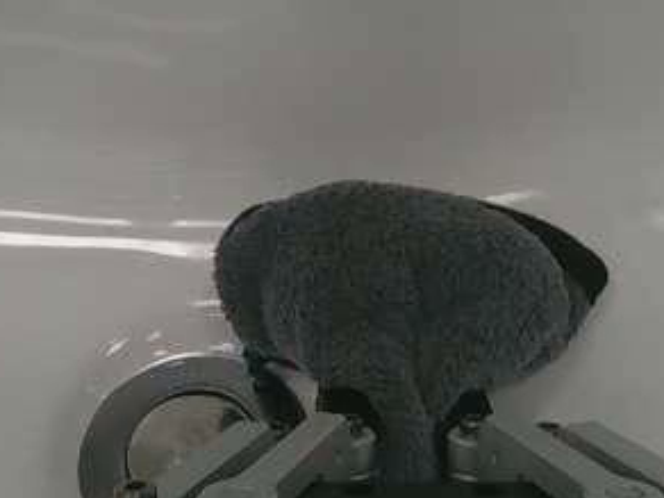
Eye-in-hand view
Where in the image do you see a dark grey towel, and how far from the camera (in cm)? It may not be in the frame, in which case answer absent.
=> (403, 292), 18 centimetres
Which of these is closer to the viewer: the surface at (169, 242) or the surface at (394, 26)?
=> surface at (394, 26)
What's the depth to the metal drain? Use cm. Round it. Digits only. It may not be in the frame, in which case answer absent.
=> 24
